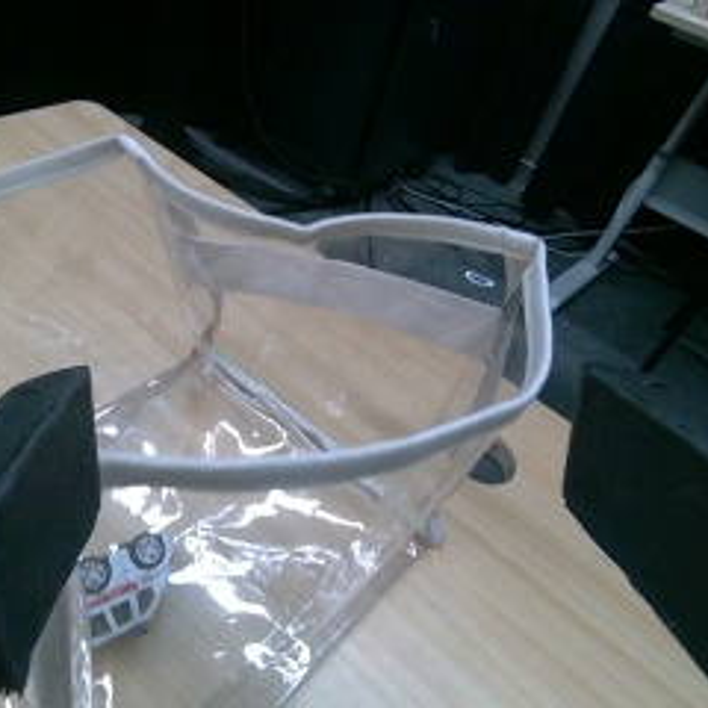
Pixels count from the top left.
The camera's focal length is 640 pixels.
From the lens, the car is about 0.287 metres away.
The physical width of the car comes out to 0.037 metres.
